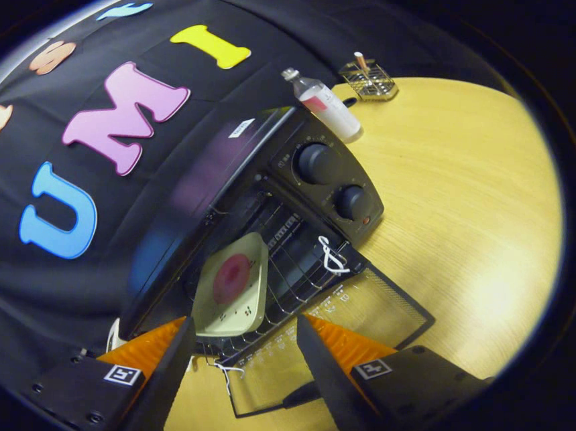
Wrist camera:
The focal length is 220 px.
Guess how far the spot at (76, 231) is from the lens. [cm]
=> Around 45.2 centimetres
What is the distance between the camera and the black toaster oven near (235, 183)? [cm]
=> Around 14.7 centimetres
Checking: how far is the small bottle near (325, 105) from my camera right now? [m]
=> Around 0.331 metres
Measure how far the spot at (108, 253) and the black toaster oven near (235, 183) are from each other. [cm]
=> Around 67.3 centimetres
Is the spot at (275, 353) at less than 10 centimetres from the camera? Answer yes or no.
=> No
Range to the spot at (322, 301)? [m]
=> Around 0.255 metres
